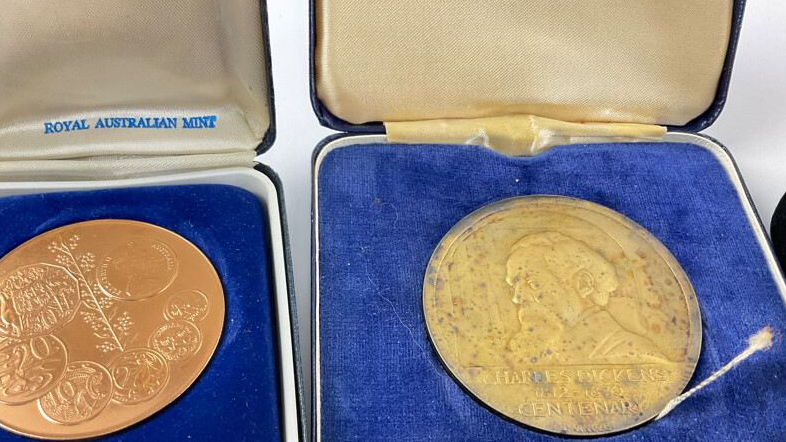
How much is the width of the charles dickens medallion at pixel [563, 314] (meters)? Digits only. 0.060
